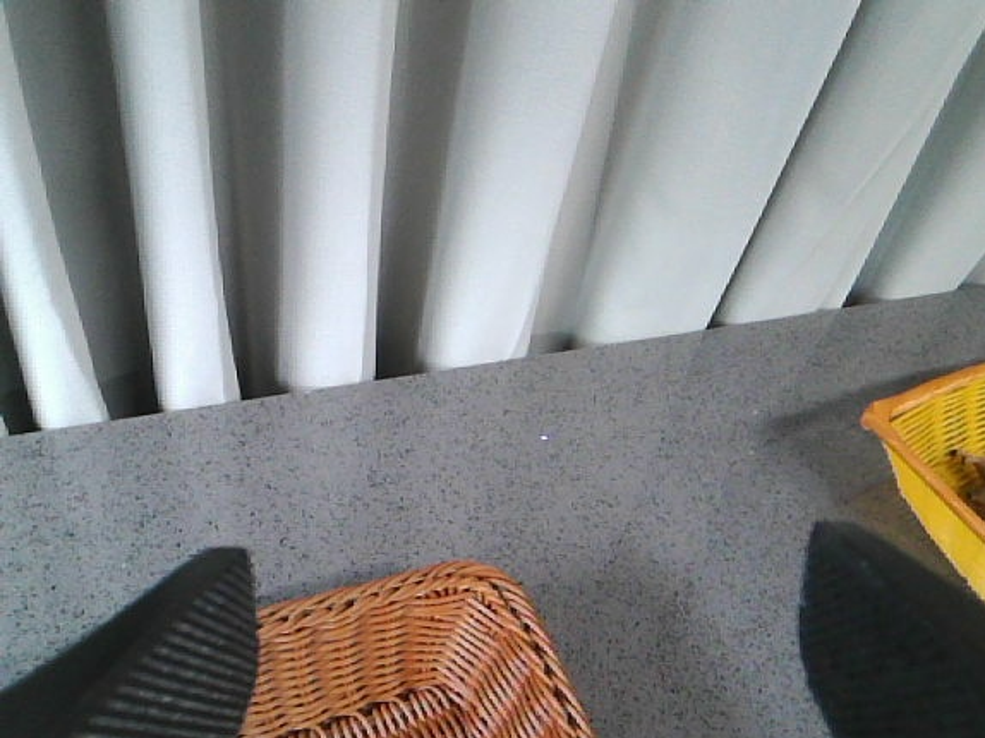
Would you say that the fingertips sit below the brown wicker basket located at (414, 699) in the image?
No.
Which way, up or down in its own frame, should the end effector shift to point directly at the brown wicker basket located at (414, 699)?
You'd move down.
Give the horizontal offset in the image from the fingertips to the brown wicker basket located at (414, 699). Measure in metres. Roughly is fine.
0.06 m left, roughly.
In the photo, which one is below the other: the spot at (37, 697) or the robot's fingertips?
In the photo, the spot at (37, 697) is below the robot's fingertips.
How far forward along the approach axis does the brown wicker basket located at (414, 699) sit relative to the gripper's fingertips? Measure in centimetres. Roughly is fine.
Something like 25 cm.
